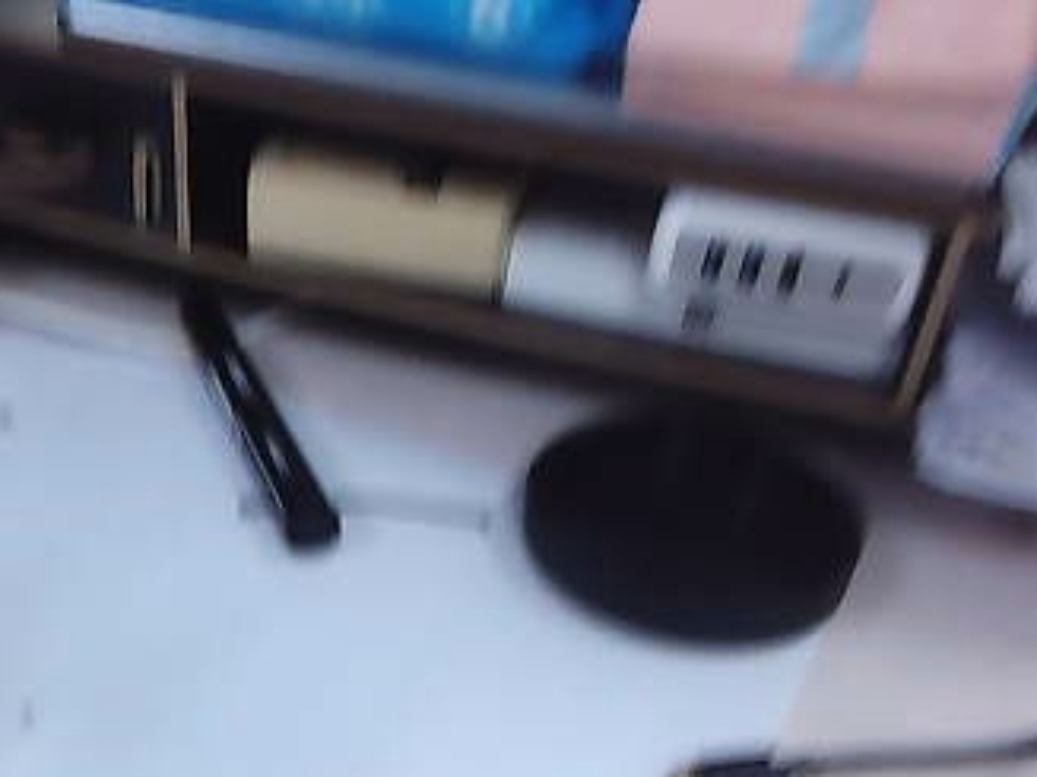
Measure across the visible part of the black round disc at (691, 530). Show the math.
Real span ~ 9.7 cm
Edge pixels: (526, 481), (848, 577)
Span in pixels = sqrt((848 - 526)**2 + (577 - 481)**2) = 336 px
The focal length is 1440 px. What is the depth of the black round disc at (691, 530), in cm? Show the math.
Depth = focal length * real span / span in pixels = 1440 * 9.7 / 336 = 41.6 cm
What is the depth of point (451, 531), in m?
0.451
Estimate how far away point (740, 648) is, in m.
0.410
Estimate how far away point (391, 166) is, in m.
0.490
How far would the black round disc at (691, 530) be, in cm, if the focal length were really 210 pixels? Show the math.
Depth = focal length * real span / span in pixels = 210 * 9.7 / 336 = 6.1 cm
